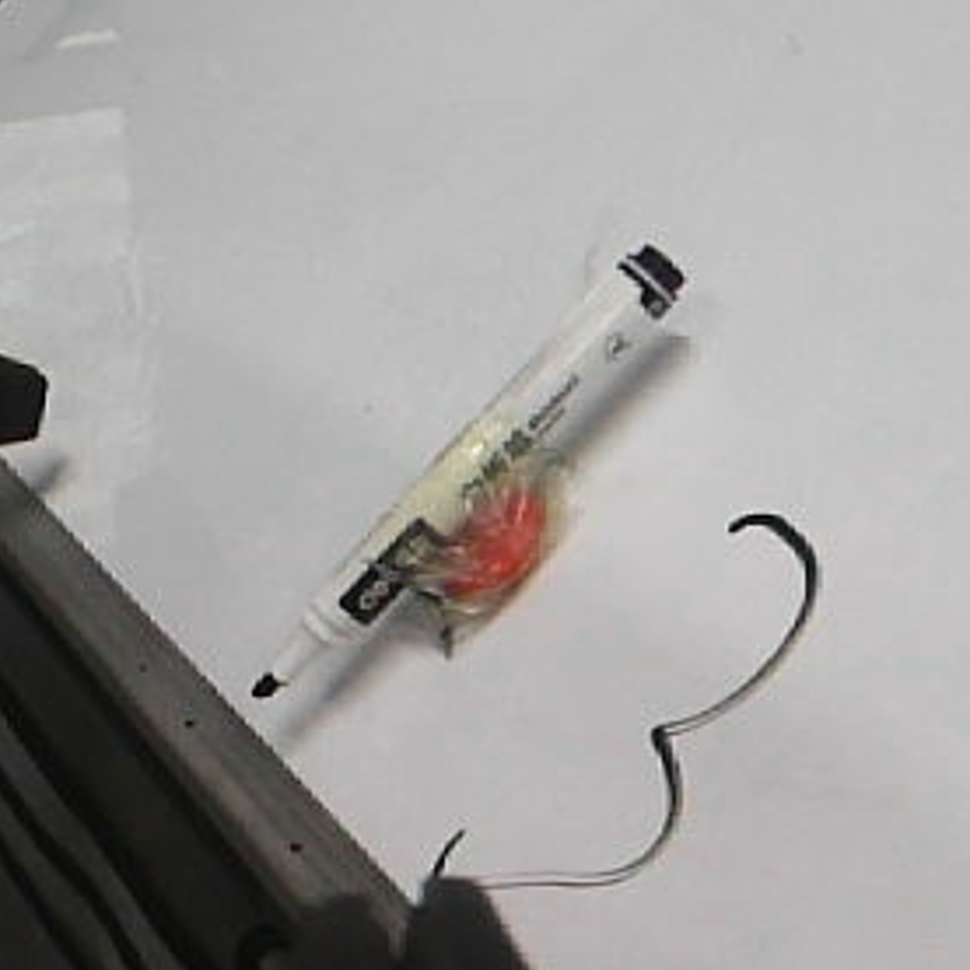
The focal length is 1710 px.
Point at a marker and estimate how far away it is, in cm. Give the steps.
Position in the image: (625, 306)
Endpoints: (270, 695), (670, 264)
Size in the image = √((670 − 270)² + (695 − 264)²) = 588 px
Physical size ≈ 13.7 cm
Depth = focal length × physical size / size in the image = 1710 × 13.7 / 588 = 39.8 cm
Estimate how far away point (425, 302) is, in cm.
47.6
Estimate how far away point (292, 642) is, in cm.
40.4
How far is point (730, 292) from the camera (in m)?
0.394
